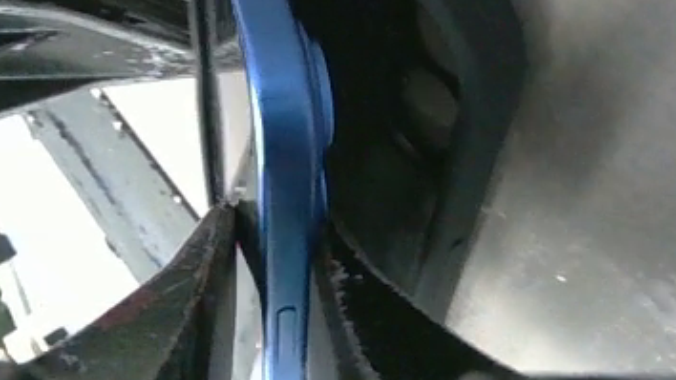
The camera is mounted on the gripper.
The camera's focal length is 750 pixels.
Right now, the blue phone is 5.8 cm from the gripper tips.
